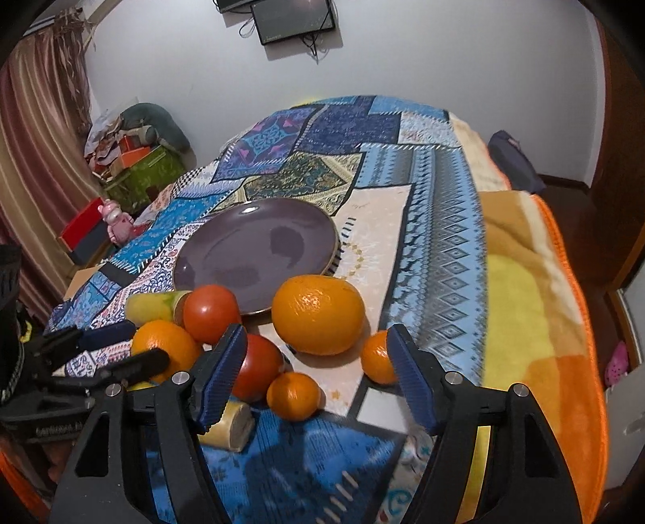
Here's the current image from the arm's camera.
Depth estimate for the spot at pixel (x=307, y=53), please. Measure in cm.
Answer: 95.4
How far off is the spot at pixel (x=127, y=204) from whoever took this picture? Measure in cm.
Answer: 129.1
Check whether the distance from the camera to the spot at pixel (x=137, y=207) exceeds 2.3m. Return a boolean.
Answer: false
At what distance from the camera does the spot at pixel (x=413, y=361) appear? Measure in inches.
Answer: 3.3
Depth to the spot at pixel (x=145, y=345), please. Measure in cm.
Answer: 14.6
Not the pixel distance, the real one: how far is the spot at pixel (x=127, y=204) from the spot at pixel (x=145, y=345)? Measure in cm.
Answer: 167.8
